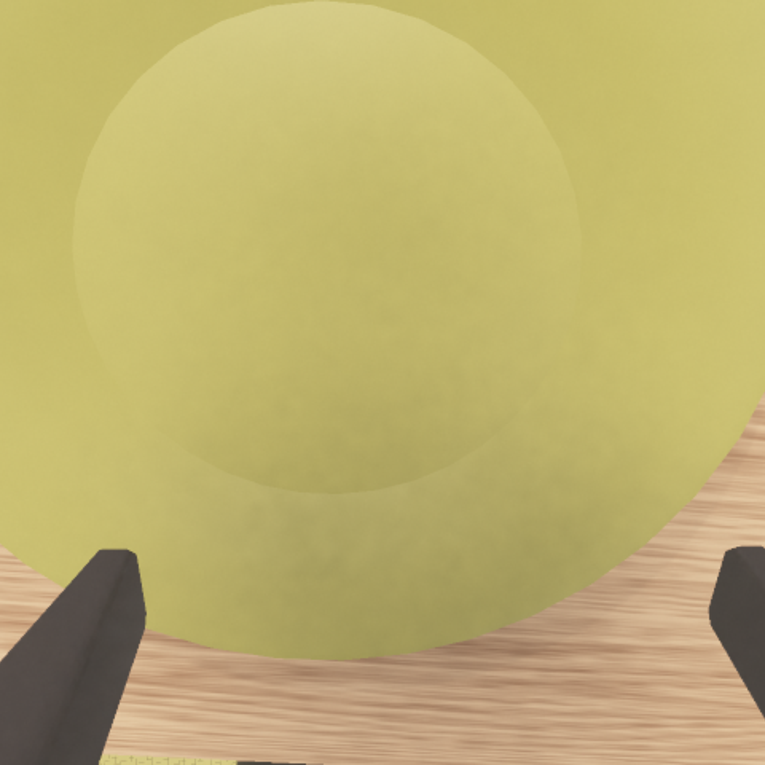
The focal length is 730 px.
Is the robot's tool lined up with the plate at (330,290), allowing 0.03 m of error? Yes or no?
yes
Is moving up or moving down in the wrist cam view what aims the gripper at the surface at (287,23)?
up
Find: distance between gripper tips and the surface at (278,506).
0.111 m
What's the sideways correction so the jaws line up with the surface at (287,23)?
0.023 m left
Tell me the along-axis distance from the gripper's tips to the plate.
0.095 m
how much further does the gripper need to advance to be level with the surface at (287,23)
0.095 m
